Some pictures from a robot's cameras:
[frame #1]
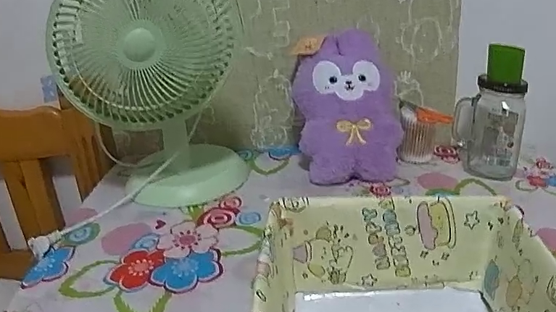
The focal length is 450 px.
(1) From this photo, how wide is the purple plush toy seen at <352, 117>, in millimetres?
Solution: 134
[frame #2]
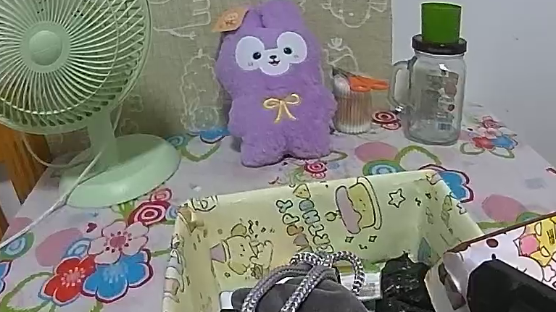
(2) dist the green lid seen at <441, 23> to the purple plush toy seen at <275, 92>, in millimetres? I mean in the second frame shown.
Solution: 223
